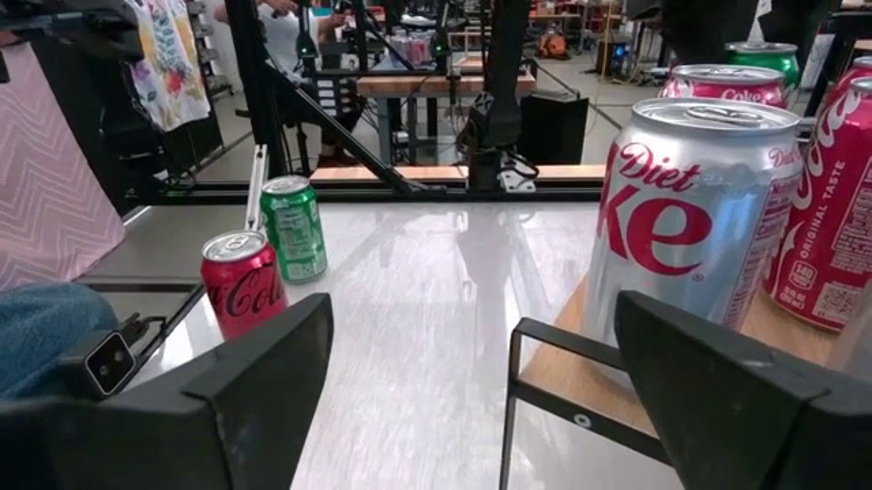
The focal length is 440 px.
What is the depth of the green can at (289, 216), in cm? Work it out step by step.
Actual size ~ 13.3 cm
Endpoints: (282, 177), (303, 281)
Apparent size = sqrt((303 - 282)**2 + (281 - 177)**2) = 106 px
Depth = focal length * actual size / apparent size = 440 * 13.3 / 106 = 55.2 cm
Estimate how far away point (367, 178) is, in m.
0.890
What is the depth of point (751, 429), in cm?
6.7
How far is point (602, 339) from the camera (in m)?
0.194
